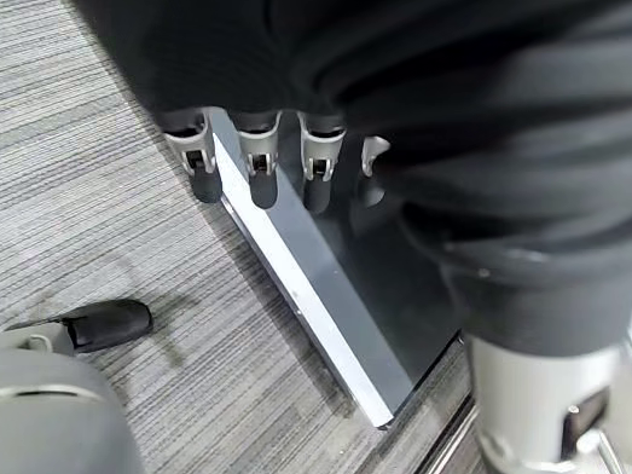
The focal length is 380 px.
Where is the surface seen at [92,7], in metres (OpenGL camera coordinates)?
(-0.040, 0.041, -0.070)

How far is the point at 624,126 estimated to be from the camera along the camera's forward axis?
1.87 inches

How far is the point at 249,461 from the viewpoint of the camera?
0.636m

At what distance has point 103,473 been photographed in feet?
0.587

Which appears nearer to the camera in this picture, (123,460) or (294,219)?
(123,460)

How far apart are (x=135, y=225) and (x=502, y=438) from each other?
63.3 centimetres

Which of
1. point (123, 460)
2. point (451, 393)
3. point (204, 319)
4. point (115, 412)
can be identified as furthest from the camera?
point (451, 393)

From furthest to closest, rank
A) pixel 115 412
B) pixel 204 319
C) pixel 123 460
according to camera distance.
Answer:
pixel 204 319 > pixel 115 412 > pixel 123 460

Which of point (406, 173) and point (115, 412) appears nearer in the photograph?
point (406, 173)

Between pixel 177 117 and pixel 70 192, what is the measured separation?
0.563 metres

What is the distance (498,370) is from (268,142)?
0.421 ft

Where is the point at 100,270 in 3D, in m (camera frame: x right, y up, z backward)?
(-0.327, -0.051, -0.581)

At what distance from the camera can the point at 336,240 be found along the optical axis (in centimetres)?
60.9

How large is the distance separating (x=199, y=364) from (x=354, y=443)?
35.2cm

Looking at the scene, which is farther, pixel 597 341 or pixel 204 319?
pixel 204 319

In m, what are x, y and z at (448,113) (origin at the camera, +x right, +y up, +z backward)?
(0.019, 0.017, -0.054)

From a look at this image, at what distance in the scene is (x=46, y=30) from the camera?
600mm

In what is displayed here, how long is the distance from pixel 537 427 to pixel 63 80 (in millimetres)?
736

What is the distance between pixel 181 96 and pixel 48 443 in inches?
6.90

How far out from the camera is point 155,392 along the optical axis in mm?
588

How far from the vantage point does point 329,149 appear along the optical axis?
0.478 ft

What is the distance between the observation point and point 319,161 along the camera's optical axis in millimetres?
155

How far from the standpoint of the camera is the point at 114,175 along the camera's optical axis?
0.612m
